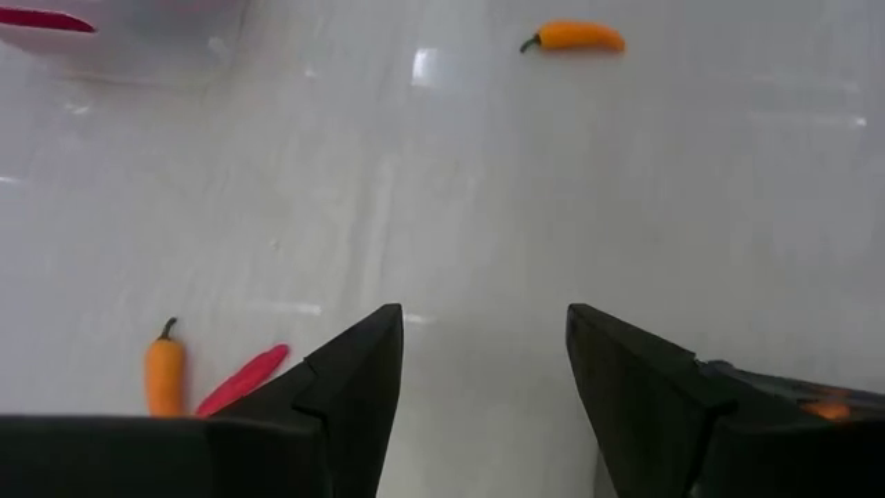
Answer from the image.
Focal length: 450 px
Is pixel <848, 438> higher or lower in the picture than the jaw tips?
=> Lower.
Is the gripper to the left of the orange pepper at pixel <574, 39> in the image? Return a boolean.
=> True
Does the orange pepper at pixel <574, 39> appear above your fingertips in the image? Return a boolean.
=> True.
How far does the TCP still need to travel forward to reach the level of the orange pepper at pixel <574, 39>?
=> 7.8 inches.
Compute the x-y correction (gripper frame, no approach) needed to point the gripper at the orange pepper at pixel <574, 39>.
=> Right: 2.6 inches, up: 3.4 inches.
